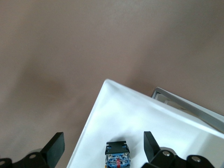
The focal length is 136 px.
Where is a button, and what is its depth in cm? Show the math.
Position in the image: (118, 156)
Endpoints: (105, 154), (129, 154)
Span in pixels = 129 − 105 = 24 px
Real span ≈ 3.5 cm
Distance = focal length × real span / span in pixels = 136 × 3.5 / 24 = 19.8 cm
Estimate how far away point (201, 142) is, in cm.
22.7
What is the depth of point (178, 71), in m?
0.416
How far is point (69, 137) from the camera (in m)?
0.443
